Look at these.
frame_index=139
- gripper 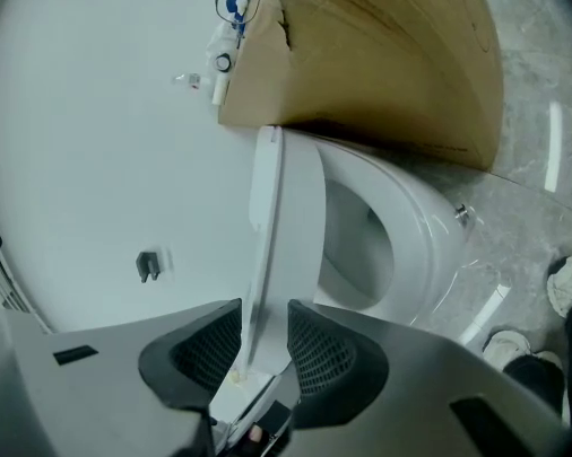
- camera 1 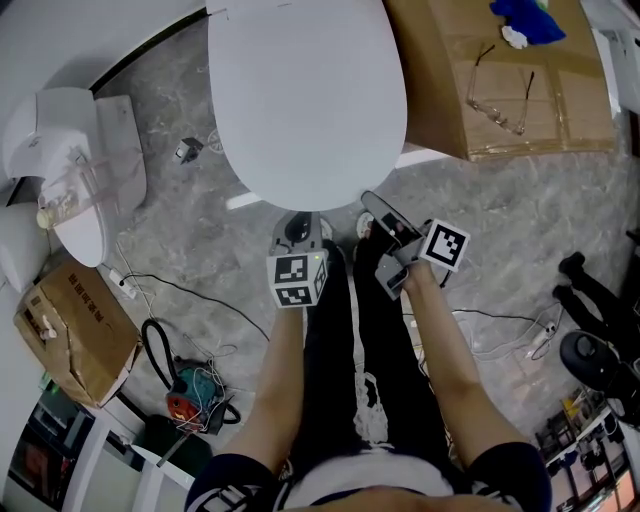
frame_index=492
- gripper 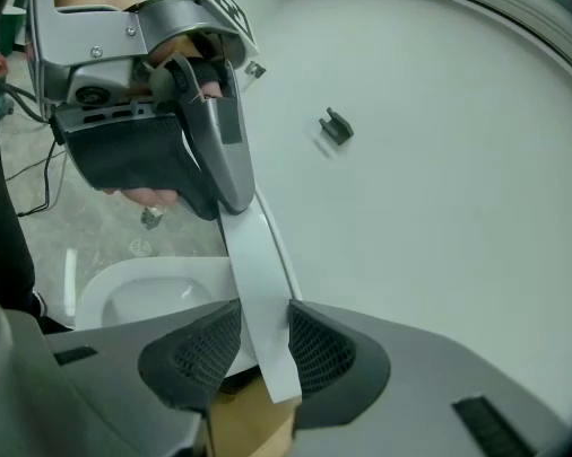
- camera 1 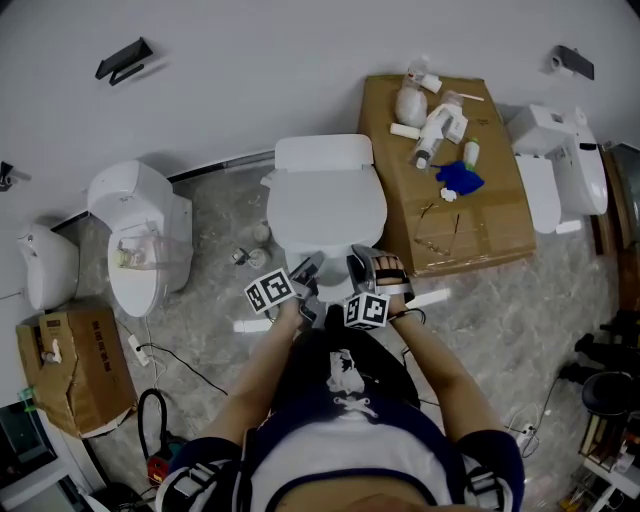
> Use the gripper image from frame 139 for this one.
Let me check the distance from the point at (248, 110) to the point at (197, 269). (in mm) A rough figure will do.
968
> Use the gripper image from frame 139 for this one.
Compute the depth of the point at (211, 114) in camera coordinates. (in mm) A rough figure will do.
656
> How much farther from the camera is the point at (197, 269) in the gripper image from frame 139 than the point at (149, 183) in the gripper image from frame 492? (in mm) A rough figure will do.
904
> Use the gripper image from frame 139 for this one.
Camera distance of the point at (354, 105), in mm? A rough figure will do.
232
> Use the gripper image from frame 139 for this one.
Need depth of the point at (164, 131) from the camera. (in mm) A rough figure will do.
605
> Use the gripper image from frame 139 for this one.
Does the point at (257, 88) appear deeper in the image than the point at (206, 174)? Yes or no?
no
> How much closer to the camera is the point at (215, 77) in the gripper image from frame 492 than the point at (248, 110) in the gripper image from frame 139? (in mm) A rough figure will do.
304
